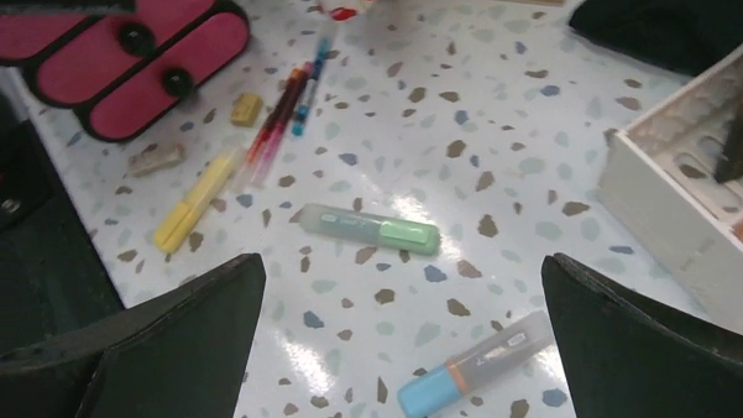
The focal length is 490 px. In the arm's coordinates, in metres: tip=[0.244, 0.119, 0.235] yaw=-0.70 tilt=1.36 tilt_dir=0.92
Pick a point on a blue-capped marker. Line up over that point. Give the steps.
Blue-capped marker: at (476, 364)
Spot straight below the gripper: (467, 370)
Error right in the picture ~ 0.007 m
Error up in the picture ~ 0.004 m
Picture right, in the arm's axes = (cos(yaw), sin(yaw)) = (cos(-0.70), sin(-0.70)) = (0.765, -0.644)
Picture up, in the arm's axes = (-sin(yaw), cos(yaw)) = (0.644, 0.765)
Move = error right * picture right + error up * picture up = 0.007 * (0.765, -0.644) + 0.004 * (0.644, 0.765) = (0.008, -0.001) m
Goal = tip + move = (0.244, 0.119) + (0.008, -0.001) = (0.252, 0.118) m
Distance to move = sqrt(0.008**2 + (-0.001)**2) = 0.008 m
Already lined up (within 0.02 m)? 0.008 < 0.02, so yes
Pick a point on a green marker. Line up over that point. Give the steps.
Green marker: at (371, 229)
Spot straight below the gripper: (467, 370)
Error right in the picture ~ -0.072 m
Error up in the picture ~ 0.112 m
Picture right, in the arm's axes = (cos(yaw), sin(yaw)) = (cos(-0.70), sin(-0.70)) = (0.765, -0.644)
Picture up, in the arm's axes = (-sin(yaw), cos(yaw)) = (0.644, 0.765)
Move = error right * picture right + error up * picture up = -0.072 * (0.765, -0.644) + 0.112 * (0.644, 0.765) = (0.017, 0.132) m
Goal = tip + move = (0.244, 0.119) + (0.017, 0.132) = (0.261, 0.251) m
Distance to move = sqrt(0.017**2 + 0.132**2) = 0.133 m
Already lined up (within 0.02 m)? 0.133 >= 0.02, so no
